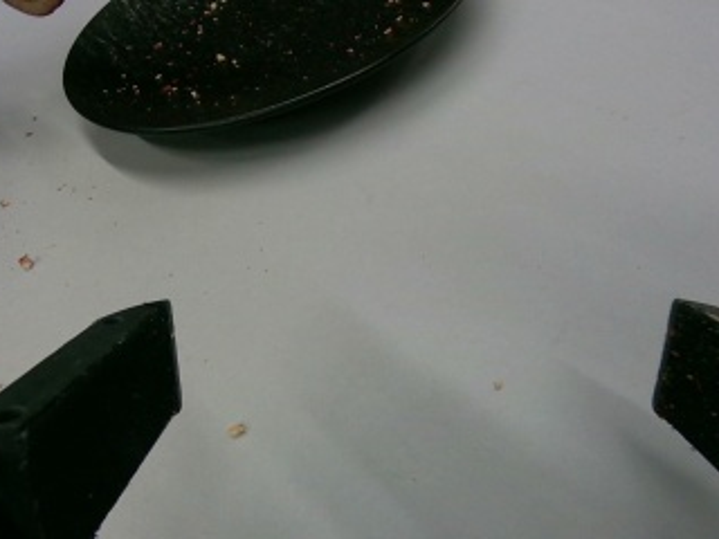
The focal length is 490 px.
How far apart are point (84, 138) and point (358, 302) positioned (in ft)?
0.598

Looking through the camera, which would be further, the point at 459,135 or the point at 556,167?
the point at 459,135

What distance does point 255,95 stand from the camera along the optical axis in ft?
0.639

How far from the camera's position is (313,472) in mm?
118

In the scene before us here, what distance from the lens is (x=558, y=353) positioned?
0.121 m

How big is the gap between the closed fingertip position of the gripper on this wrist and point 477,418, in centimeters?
3.2

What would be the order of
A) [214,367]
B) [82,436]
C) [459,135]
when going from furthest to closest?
[459,135], [214,367], [82,436]

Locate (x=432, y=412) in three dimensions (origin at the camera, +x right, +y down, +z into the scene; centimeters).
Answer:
(1.8, 3.5, 12.0)

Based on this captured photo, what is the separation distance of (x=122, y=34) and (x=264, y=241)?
0.584 ft

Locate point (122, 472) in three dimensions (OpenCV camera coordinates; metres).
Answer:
(-0.036, 0.031, 0.073)

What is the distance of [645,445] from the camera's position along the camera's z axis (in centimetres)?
10.4

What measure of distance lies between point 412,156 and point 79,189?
0.147 meters

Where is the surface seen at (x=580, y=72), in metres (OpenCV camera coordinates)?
(0.084, -0.075, 0.183)

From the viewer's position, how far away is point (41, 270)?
18.8cm

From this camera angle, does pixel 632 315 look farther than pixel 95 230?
No

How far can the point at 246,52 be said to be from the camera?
0.770ft

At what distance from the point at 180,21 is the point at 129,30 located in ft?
0.091

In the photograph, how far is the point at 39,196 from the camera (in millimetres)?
219

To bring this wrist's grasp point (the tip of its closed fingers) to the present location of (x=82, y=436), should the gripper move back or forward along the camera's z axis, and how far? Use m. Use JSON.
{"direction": "back", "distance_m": 0.047}

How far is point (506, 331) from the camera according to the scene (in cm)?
12.8

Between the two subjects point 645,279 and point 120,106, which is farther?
point 120,106

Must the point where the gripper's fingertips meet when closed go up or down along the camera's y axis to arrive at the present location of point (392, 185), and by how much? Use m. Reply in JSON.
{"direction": "up", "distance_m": 0.038}

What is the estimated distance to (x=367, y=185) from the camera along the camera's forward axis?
0.174 meters

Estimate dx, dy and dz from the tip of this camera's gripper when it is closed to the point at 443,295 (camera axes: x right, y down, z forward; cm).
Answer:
(1.3, -0.1, 2.7)

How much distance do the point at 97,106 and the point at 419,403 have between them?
0.189m

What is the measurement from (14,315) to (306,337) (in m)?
0.114

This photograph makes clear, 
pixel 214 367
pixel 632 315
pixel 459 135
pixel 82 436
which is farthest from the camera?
pixel 459 135
